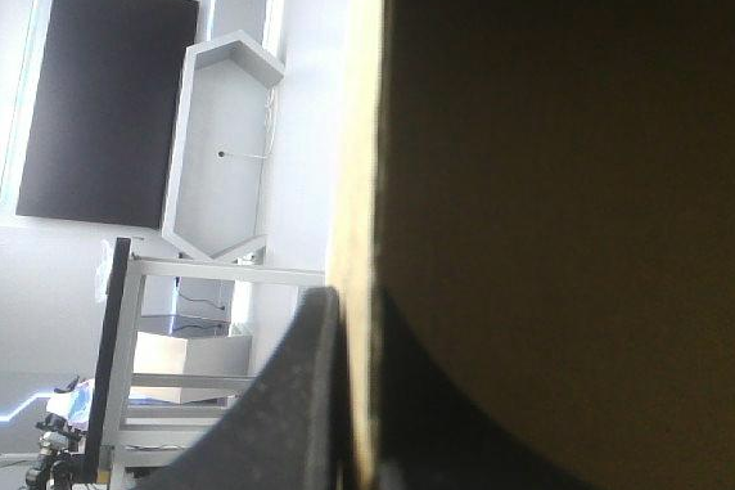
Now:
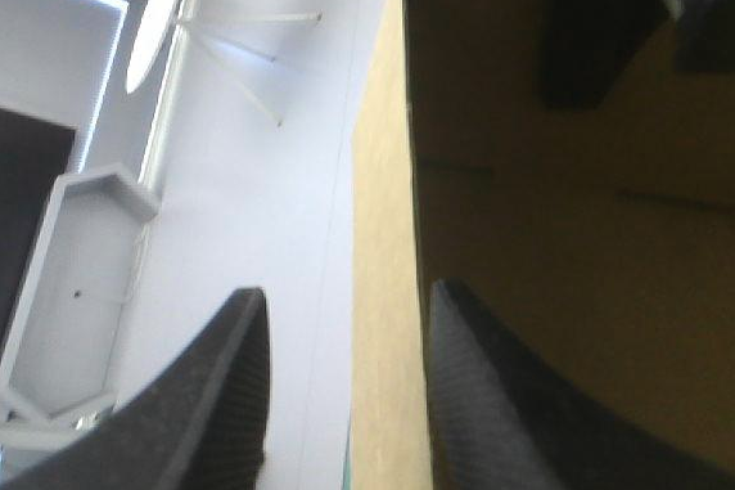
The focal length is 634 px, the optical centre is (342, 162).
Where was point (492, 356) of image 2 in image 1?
on the gripper
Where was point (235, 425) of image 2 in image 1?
on the gripper
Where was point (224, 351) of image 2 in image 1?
on the gripper
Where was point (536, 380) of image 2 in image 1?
on the gripper
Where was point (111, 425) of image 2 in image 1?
on the gripper
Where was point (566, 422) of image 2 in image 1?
on the gripper
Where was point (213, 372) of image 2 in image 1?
on the gripper
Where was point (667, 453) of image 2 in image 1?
on the gripper
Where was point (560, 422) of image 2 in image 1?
on the gripper
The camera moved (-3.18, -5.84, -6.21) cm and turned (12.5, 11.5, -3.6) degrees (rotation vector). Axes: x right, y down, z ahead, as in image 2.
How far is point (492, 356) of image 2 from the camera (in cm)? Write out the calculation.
In image 1: it moves with the camera, so can't triangulate
Depth by eye ≈ 8.8 cm
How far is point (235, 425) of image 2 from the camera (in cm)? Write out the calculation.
In image 1: it moves with the camera, so can't triangulate
Depth by eye ≈ 9.1 cm
